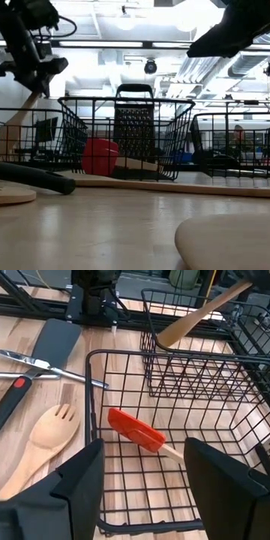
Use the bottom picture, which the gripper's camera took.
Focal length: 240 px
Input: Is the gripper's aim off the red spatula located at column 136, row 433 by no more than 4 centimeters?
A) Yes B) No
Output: B)
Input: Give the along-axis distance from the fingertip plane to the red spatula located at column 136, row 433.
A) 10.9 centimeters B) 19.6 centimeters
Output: B)
